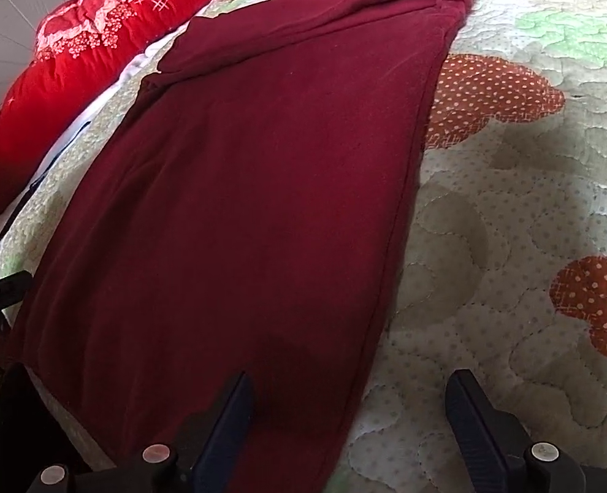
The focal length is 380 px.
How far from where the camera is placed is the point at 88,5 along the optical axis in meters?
0.617

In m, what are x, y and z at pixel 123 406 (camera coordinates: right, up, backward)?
(-0.087, -0.072, -0.152)

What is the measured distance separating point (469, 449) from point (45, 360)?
235 mm

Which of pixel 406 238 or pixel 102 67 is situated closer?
pixel 406 238

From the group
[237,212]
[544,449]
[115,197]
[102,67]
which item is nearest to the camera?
[544,449]

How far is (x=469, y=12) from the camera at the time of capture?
9.00 inches

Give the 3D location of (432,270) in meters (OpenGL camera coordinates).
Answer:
(0.047, -0.008, -0.132)

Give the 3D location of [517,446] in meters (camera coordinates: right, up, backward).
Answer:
(0.047, -0.044, -0.066)

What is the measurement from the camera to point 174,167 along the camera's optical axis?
24.8 centimetres

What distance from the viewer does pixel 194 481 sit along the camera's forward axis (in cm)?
6.8

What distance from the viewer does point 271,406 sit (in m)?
0.126

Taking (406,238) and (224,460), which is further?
(406,238)

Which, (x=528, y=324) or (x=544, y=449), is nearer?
(x=544, y=449)

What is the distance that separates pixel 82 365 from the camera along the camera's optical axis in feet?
0.592

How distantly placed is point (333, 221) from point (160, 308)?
9.4cm

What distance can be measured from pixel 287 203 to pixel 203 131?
12.5 cm

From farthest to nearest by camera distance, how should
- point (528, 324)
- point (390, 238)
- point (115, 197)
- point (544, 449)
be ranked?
point (115, 197) > point (390, 238) > point (528, 324) > point (544, 449)

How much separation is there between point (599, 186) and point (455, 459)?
0.119m

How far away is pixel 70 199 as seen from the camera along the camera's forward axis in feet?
1.128

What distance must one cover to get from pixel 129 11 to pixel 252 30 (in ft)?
1.648

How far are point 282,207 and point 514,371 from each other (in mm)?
122

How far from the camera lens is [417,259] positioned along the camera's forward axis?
0.450ft

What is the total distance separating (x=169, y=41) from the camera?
0.610 m
